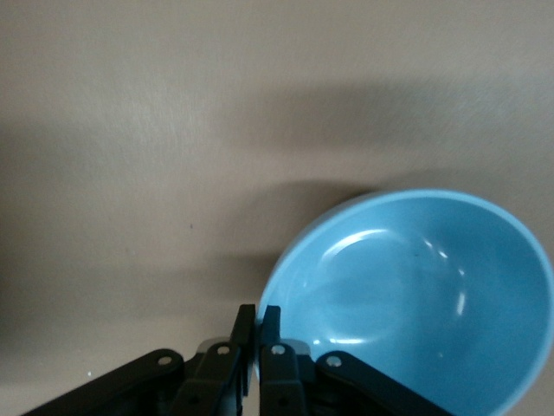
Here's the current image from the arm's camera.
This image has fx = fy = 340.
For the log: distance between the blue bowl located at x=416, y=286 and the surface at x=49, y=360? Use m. 0.225 metres
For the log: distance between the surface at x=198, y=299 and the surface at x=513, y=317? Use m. 0.165 metres
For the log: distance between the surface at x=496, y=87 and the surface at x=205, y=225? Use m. 0.166 metres
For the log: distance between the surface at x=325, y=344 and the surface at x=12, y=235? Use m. 0.187 metres
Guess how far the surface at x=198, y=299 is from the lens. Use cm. 19.6 centimetres
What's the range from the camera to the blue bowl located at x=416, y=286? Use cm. 18.7 centimetres
